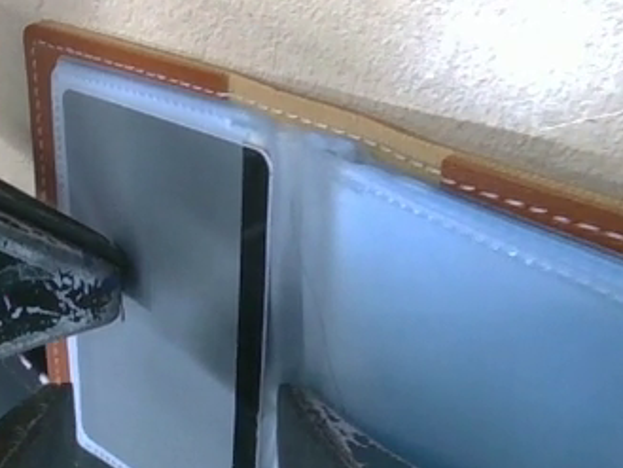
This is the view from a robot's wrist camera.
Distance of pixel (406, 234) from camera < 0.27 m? yes
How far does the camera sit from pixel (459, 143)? 0.114 m
